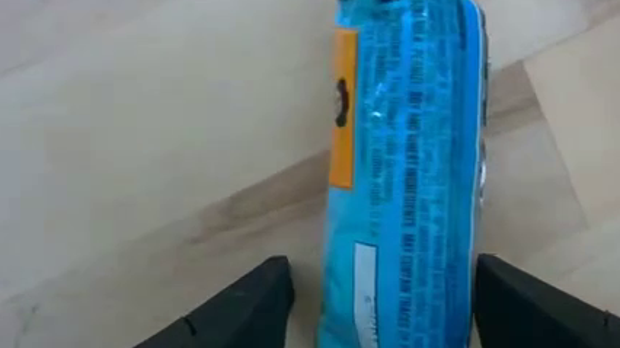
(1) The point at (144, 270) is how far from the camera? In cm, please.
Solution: 11.0 centimetres.
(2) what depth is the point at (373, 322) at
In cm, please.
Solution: 8.7 centimetres.
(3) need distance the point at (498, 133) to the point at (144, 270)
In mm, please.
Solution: 87 millimetres.
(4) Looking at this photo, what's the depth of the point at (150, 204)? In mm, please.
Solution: 109 millimetres.
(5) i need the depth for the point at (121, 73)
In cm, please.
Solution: 10.8 centimetres.
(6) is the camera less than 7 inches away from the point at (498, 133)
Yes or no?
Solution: Yes.
